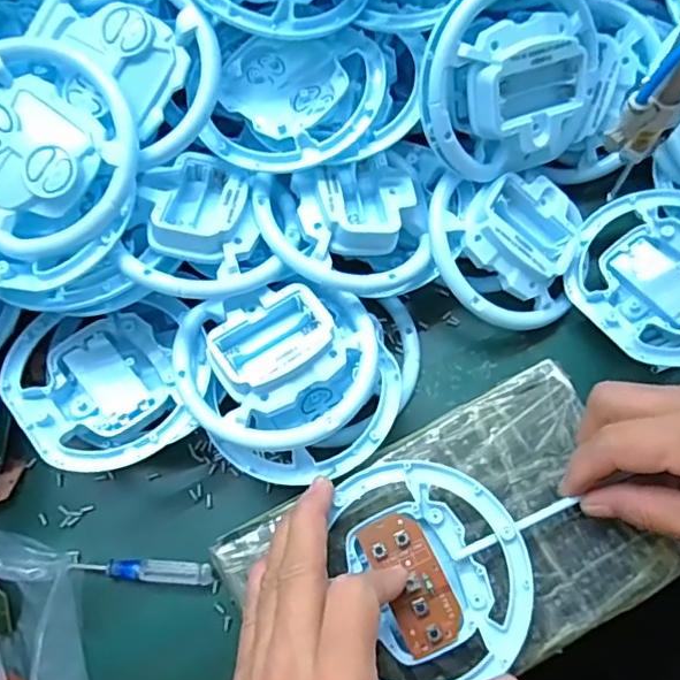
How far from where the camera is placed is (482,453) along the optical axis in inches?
13.03

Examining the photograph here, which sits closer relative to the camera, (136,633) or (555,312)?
(136,633)

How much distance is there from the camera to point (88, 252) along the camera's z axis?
309mm

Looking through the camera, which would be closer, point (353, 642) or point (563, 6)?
point (353, 642)

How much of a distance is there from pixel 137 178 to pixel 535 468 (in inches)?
9.87

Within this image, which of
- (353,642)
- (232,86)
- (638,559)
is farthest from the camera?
(232,86)

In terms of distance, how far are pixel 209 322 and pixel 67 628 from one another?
0.554 feet

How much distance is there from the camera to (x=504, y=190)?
35.2 centimetres

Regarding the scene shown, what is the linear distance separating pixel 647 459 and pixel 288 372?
0.538ft

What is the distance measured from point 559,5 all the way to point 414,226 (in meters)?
0.133

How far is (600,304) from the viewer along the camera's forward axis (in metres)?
0.361

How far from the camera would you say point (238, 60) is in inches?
13.86

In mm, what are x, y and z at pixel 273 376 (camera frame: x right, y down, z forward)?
(-32, 18, 310)

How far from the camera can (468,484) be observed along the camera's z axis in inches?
12.04

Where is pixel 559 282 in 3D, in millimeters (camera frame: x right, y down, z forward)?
(126, -33, 367)

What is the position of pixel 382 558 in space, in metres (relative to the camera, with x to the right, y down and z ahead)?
(0.020, 0.101, 0.298)

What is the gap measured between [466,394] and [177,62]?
23.4cm

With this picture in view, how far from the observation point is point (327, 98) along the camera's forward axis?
34.0cm

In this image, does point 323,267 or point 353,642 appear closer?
point 353,642

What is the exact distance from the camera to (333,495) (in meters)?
0.304

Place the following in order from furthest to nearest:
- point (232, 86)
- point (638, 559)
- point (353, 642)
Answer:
point (232, 86) > point (638, 559) > point (353, 642)

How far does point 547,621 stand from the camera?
30.5 centimetres

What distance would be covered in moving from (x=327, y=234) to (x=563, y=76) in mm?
151
